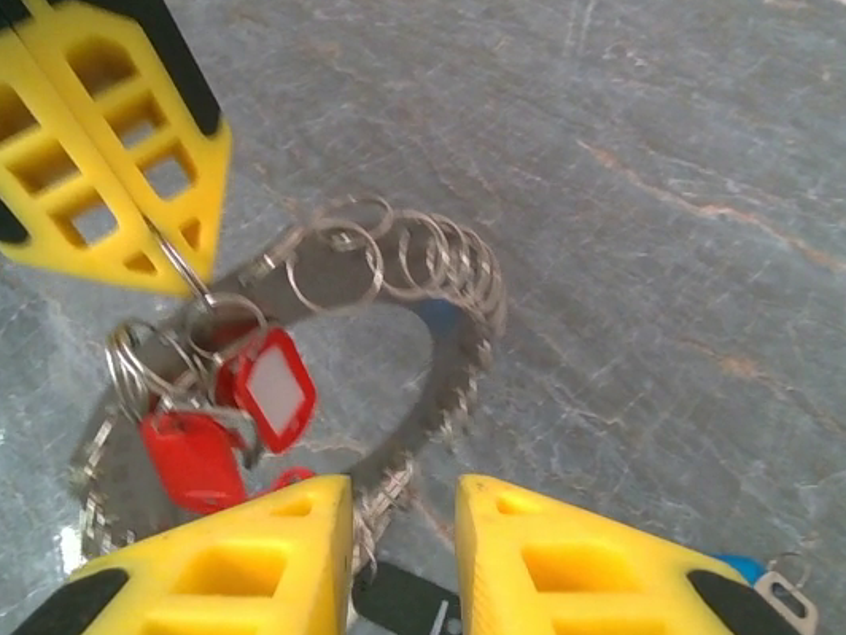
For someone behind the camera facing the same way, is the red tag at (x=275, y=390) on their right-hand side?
no
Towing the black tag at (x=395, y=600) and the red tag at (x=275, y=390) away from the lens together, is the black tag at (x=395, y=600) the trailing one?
no
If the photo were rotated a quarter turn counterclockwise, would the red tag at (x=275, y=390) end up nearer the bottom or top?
bottom
